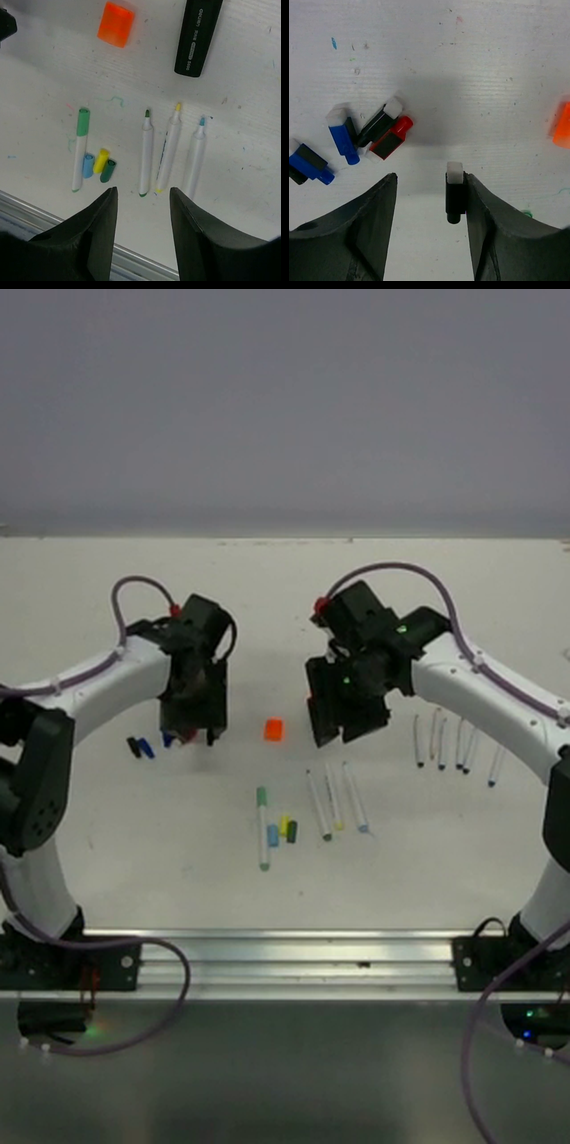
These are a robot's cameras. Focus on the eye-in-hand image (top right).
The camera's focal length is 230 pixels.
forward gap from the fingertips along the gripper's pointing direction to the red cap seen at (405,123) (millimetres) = 31
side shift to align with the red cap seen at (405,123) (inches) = 0.7 left
